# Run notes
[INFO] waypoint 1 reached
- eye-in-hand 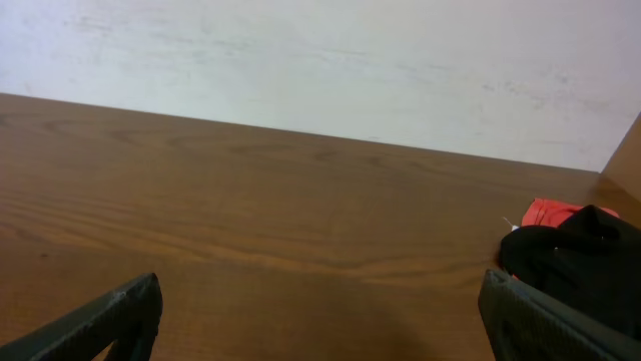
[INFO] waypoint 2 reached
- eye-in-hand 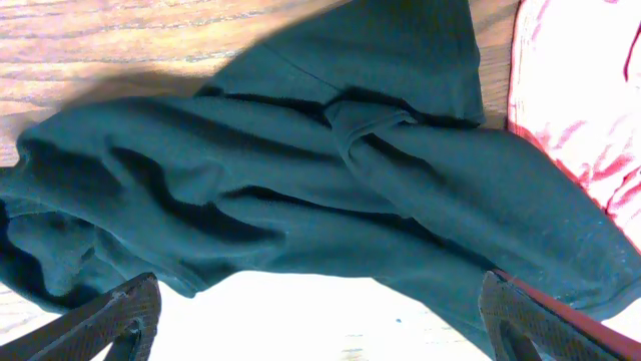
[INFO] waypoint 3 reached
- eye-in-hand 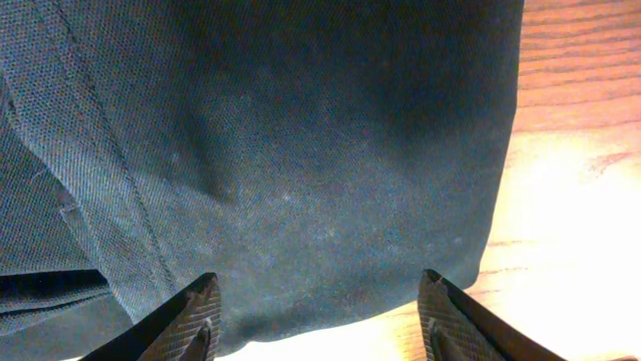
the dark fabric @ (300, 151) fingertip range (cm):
6.0
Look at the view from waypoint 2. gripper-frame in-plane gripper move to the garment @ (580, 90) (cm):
21.6 right; 2.7 up
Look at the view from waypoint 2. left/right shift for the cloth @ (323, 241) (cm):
0.4 right
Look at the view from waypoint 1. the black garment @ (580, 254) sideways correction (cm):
26.8 right
